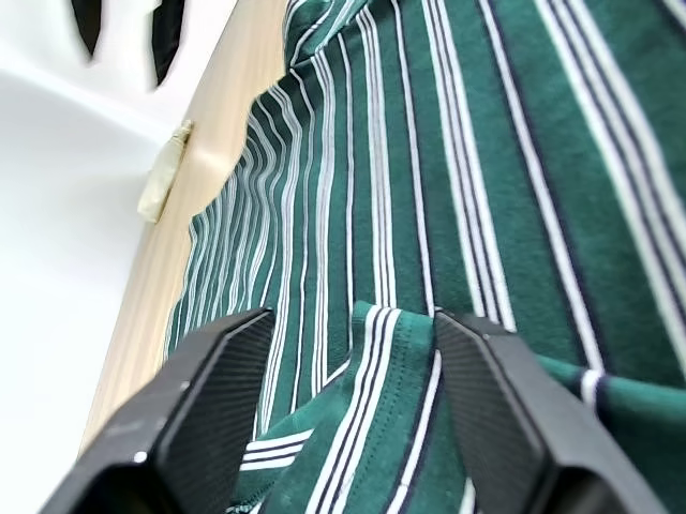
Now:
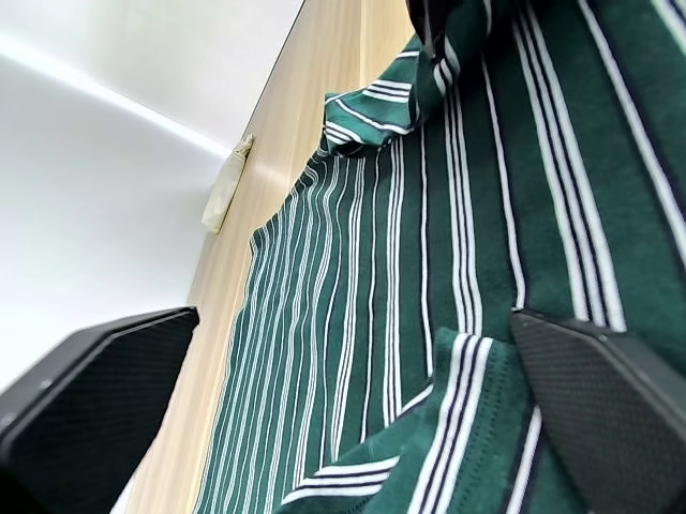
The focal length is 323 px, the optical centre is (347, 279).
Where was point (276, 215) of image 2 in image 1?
[215, 200]
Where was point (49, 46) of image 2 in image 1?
out of view
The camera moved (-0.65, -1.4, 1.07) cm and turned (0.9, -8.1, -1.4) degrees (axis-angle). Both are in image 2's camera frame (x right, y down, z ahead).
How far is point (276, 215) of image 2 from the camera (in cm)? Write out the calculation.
Match in image 1: (215, 200)
Lens distortion: small
Corrected for the turn = (215, 200) rotated by (-0.9, 8.1, 1.4) degrees = (268, 206)
Parallax in y = 206 - 215 = -9 px, too small to triangulate
Depth by eye ≈ 36.3 cm
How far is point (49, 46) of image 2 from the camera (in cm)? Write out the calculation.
Match in image 1: out of view, so can't triangulate
Depth by eye ≈ 69.5 cm
